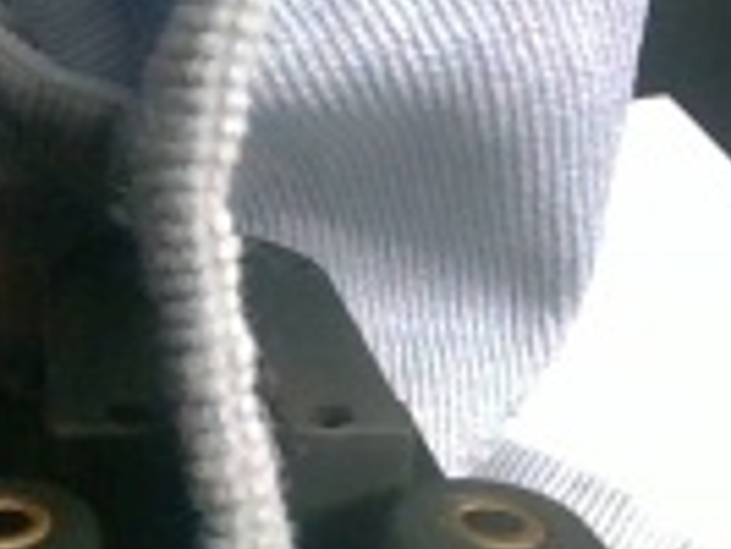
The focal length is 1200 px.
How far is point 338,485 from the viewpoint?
0.084 meters

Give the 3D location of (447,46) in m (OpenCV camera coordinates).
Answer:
(0.007, -0.022, 0.120)

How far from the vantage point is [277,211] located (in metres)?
0.129

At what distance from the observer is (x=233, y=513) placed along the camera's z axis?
3.05 inches

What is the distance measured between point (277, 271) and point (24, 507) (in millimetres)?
43

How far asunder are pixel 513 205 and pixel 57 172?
0.168 ft

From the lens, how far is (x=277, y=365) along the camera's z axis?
9.2 centimetres

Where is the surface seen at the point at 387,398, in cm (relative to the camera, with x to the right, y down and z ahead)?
(0.1, 0.9, 9.0)

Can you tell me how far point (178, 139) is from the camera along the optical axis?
7.7 cm

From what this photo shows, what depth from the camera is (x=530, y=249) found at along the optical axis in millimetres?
140

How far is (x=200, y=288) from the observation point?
78 millimetres

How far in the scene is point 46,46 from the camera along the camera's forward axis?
0.331 feet

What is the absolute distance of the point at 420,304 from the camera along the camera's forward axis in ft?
0.463

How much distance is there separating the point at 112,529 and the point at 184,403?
1.3 centimetres

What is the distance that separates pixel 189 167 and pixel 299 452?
21 millimetres

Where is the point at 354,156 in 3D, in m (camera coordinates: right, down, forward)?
(-0.002, -0.012, 0.125)
